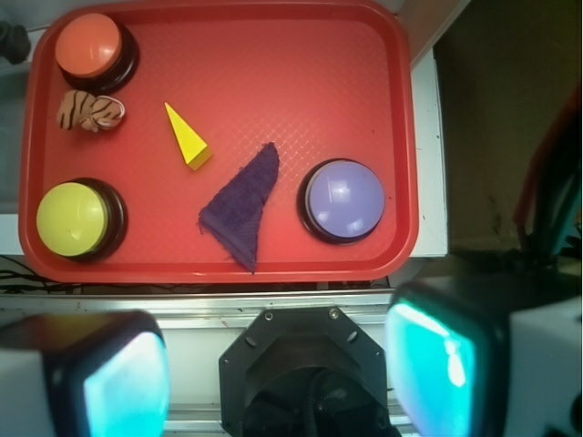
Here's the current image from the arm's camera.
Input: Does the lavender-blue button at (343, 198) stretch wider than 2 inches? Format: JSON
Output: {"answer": true}
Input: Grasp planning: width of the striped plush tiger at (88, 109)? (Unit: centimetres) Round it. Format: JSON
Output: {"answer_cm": 4}
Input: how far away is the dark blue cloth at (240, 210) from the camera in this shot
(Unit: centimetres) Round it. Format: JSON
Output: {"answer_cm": 29}
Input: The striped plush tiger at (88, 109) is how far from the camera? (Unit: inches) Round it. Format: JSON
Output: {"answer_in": 11}
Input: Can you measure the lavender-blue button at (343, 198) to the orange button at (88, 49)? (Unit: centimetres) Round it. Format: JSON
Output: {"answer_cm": 29}
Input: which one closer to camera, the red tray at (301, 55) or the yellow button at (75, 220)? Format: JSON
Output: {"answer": "yellow button"}
